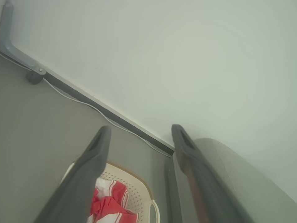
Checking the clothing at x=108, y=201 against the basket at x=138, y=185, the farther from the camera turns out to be the basket.
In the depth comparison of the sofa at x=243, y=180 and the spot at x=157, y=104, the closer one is the sofa at x=243, y=180.
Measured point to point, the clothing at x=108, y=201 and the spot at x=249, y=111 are 0.798 metres apart.
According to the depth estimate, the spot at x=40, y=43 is 0.636 metres from the camera.
